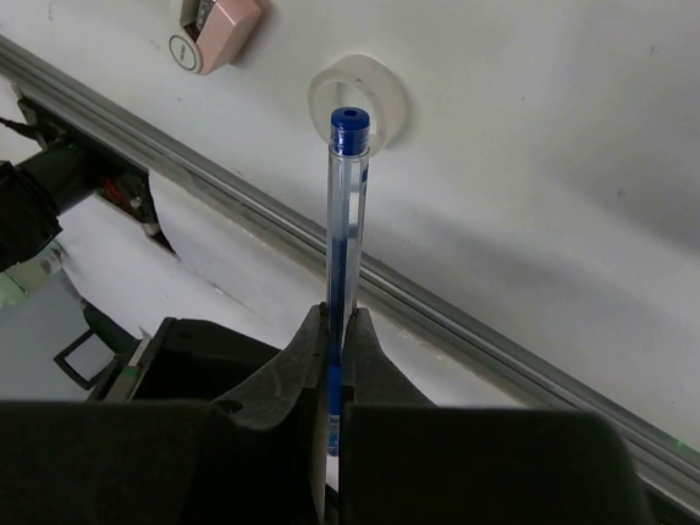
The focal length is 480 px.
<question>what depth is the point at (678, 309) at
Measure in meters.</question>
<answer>Around 0.230 m.</answer>
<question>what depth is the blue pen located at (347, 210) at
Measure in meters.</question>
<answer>Around 0.114 m.</answer>
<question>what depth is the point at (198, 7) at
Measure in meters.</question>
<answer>Around 0.263 m.</answer>
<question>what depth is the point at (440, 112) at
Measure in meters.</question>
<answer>Around 0.237 m.</answer>
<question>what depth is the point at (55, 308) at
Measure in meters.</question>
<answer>Around 2.041 m.</answer>
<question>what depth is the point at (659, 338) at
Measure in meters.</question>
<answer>Around 0.248 m.</answer>
